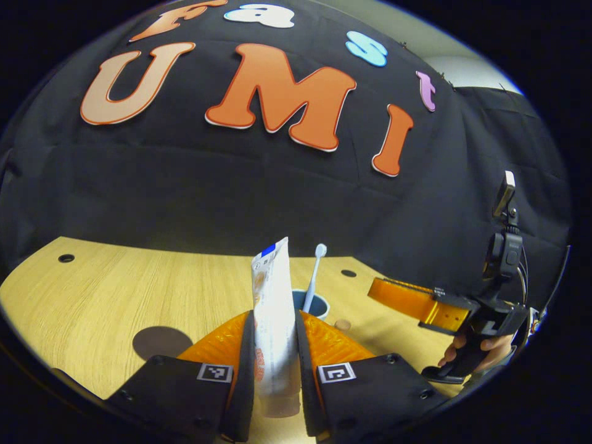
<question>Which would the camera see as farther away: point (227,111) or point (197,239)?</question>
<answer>point (197,239)</answer>
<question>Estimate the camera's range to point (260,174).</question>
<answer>about 46.8 centimetres</answer>
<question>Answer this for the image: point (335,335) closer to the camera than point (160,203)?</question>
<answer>yes</answer>
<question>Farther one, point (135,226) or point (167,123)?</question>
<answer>point (135,226)</answer>
